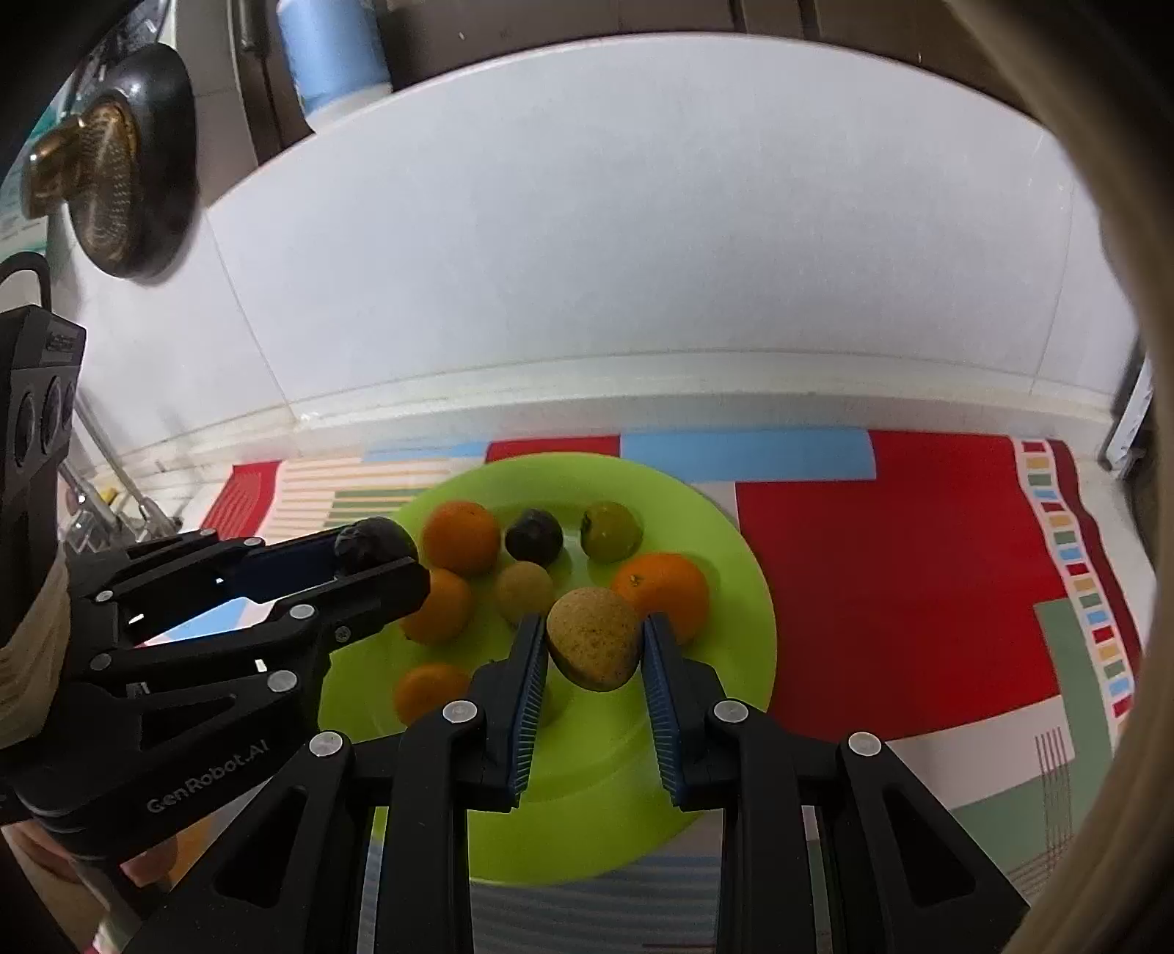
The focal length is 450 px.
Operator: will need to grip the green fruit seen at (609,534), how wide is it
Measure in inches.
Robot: Around 1.1 inches, I'd say.
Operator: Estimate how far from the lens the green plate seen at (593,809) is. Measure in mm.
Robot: The depth is 134 millimetres.
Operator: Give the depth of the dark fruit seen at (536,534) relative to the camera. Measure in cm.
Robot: 21.5 centimetres from the camera.
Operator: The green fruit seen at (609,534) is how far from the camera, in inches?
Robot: 8.2 inches or so.
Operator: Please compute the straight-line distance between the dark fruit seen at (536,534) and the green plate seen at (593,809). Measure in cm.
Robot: Estimated: 12.7 centimetres.
